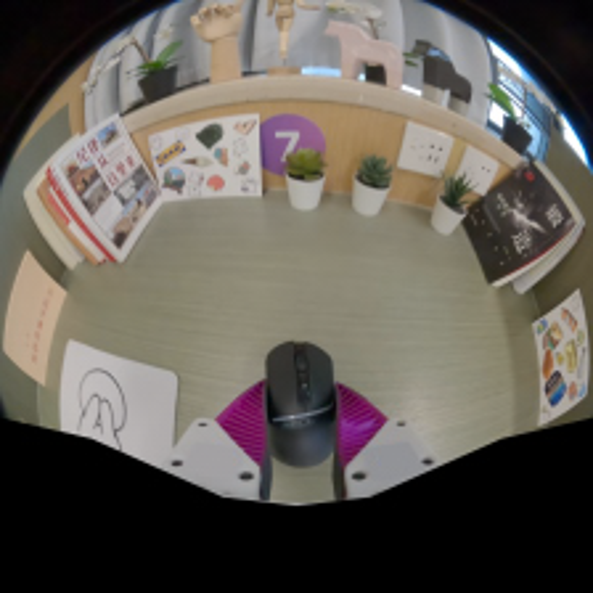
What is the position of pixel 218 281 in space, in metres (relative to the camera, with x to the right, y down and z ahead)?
(-0.099, -0.017, 0.280)

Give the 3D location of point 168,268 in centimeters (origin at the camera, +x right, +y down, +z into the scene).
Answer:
(-18.3, -3.8, 29.1)

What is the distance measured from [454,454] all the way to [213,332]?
321mm

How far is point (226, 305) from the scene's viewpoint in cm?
26.3

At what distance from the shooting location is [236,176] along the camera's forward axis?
1.110ft

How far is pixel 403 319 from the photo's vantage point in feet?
0.840

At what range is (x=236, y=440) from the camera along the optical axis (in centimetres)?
8.4

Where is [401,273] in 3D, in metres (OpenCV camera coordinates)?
(0.140, -0.029, 0.289)

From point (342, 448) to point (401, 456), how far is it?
25 millimetres

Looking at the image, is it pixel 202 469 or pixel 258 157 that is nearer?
pixel 202 469

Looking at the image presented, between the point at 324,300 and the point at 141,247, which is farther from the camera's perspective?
the point at 141,247

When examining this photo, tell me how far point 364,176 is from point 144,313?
14.26 inches

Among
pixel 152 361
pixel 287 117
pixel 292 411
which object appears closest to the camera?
pixel 292 411

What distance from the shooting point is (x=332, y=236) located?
12.58 inches

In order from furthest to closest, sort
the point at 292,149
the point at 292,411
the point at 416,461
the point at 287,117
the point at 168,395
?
the point at 292,149
the point at 287,117
the point at 168,395
the point at 292,411
the point at 416,461

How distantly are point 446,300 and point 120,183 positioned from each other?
21.05 inches

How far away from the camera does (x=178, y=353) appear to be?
23.2cm

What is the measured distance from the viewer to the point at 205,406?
8.05 inches

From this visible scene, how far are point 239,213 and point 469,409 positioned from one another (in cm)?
43.3

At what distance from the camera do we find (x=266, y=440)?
0.285ft

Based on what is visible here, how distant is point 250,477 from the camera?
6.5cm

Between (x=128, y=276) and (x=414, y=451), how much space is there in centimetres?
38.9

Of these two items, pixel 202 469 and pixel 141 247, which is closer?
pixel 202 469
